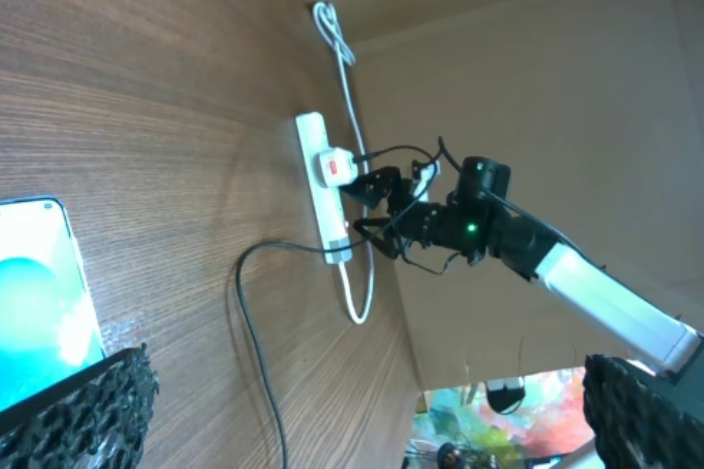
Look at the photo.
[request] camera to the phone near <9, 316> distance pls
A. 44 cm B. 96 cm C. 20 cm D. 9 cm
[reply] C
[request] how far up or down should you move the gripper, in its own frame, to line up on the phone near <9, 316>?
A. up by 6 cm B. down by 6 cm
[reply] B
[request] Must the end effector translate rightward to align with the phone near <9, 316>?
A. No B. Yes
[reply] A
